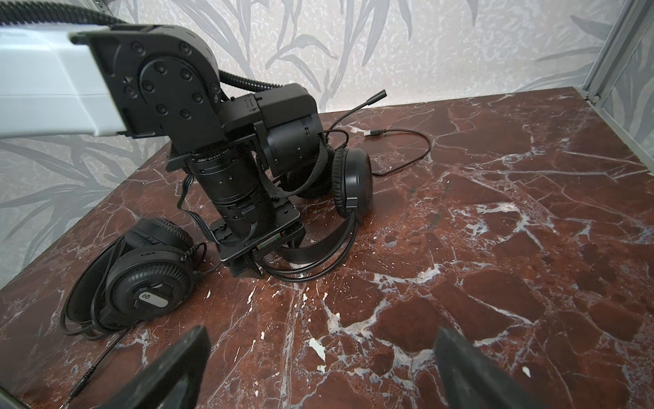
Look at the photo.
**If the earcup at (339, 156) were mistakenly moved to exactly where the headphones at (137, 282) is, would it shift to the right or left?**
Left

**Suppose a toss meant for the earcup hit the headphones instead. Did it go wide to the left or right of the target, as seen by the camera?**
Left

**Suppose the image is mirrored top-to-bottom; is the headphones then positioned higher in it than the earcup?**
Yes

